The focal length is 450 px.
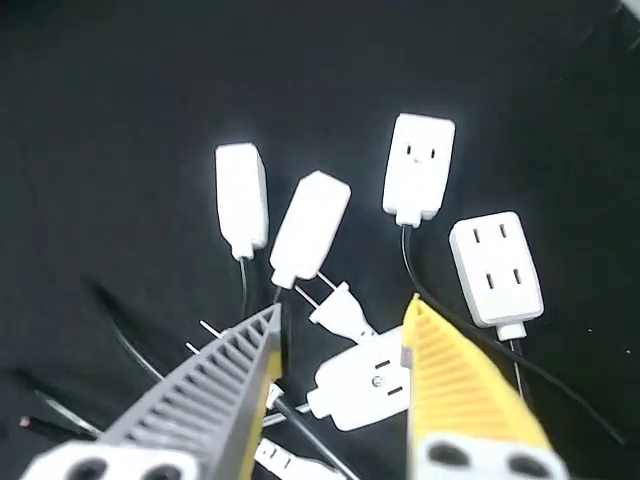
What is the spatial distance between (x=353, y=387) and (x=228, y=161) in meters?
0.119

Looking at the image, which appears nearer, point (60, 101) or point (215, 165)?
point (215, 165)

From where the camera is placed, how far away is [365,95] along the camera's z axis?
9.63 inches

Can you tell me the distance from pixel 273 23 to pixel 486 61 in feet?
0.395

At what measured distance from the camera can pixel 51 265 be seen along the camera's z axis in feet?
0.784

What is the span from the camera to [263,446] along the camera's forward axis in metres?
0.203

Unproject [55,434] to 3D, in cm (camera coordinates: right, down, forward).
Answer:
(-12.0, 9.5, 21.6)

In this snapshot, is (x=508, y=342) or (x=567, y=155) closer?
(x=508, y=342)

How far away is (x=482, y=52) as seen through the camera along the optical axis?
24.4cm

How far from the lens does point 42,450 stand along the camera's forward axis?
0.216 metres

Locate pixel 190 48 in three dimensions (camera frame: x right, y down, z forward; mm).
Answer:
(-69, -108, 265)

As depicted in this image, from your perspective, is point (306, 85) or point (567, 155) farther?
point (306, 85)

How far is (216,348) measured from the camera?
0.103 meters

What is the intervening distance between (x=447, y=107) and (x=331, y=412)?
161mm

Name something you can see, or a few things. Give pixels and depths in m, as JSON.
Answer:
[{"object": "loose two-prong plug", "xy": [334, 303], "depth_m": 0.209}]

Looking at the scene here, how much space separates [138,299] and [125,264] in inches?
0.79

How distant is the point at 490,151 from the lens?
0.229m

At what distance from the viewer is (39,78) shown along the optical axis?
0.272 m
